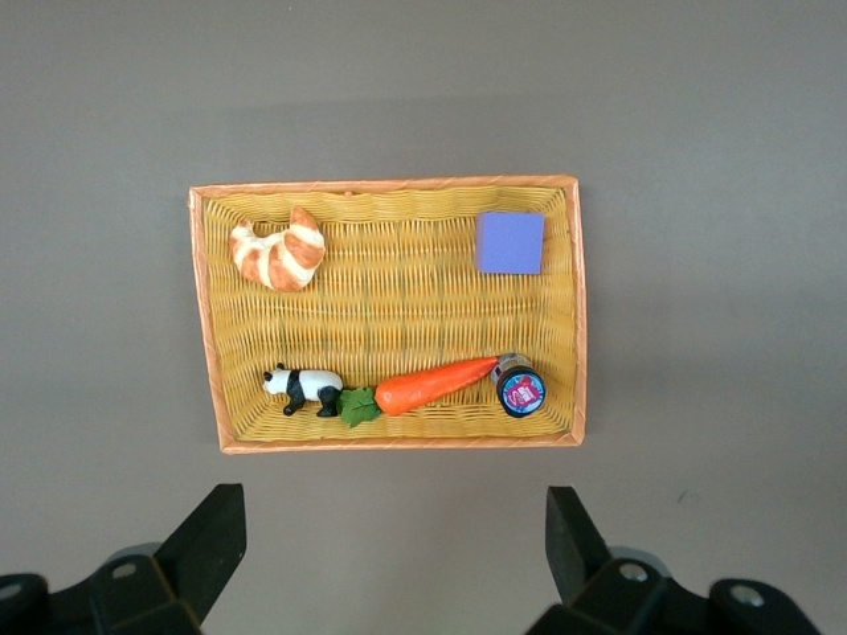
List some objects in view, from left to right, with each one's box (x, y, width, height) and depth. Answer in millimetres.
yellow wicker basket: [189, 175, 397, 279]; 585 mm
croissant: [229, 208, 97, 83]; 534 mm
panda figurine: [263, 364, 80, 53]; 572 mm
orange carrot: [375, 356, 124, 59]; 571 mm
blue block: [475, 212, 69, 62]; 514 mm

